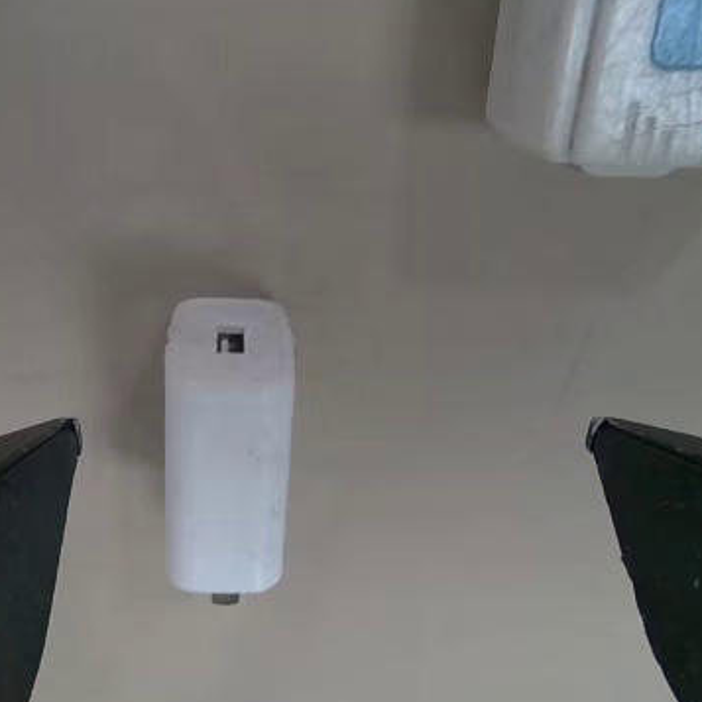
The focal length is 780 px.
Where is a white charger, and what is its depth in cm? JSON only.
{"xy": [227, 447], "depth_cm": 13.0}
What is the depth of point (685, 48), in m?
0.101
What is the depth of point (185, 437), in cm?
13.0
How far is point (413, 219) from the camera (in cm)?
14.1
